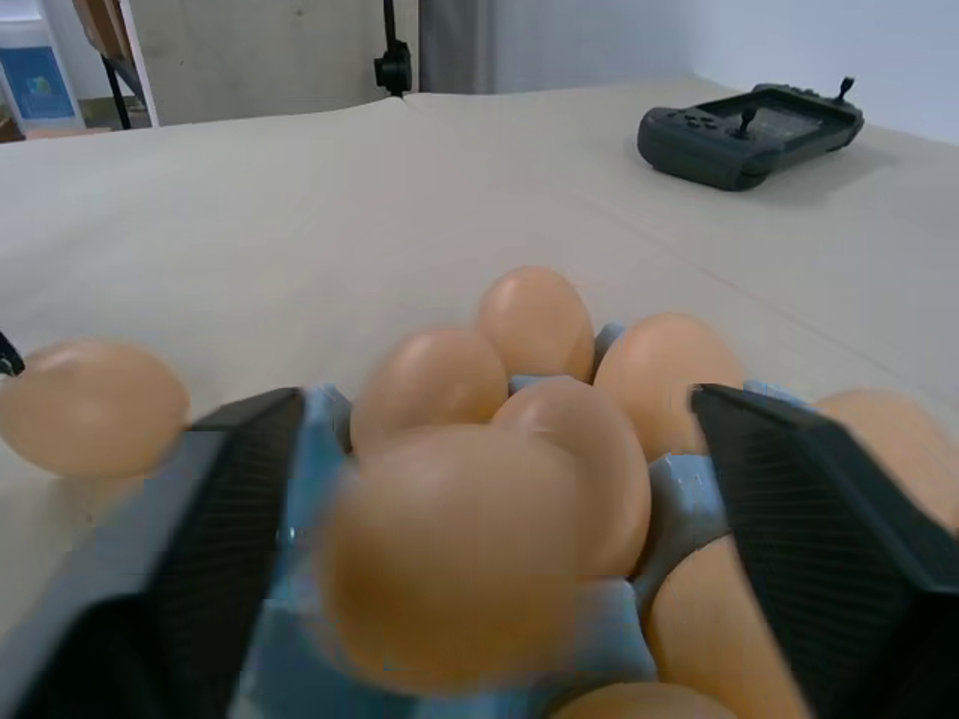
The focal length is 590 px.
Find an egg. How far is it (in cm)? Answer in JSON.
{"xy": [534, 315], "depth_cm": 19.8}
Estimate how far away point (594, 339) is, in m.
0.21
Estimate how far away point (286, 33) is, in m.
0.86
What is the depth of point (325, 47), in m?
0.89
